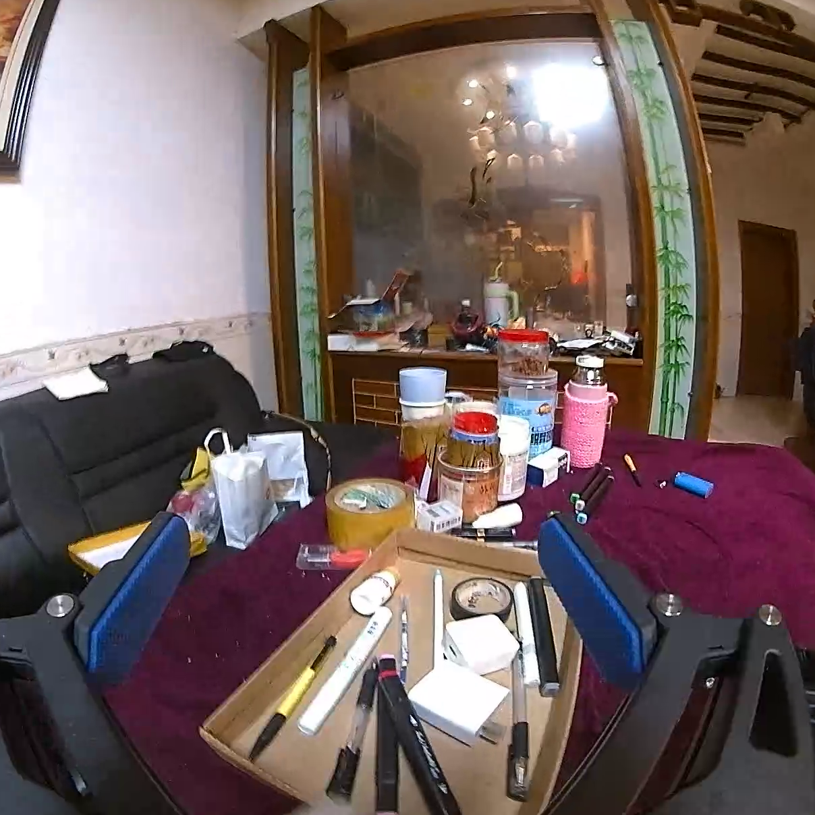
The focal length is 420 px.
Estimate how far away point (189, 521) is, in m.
1.021
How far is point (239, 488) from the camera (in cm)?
95.6
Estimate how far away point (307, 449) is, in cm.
135.7
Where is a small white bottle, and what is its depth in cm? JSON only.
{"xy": [373, 590], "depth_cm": 34.5}
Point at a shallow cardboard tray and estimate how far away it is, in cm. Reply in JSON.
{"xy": [232, 720], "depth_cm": 20.6}
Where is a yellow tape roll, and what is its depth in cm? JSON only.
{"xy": [369, 512], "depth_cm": 44.9}
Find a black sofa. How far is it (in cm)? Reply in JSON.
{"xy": [30, 463], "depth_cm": 79.2}
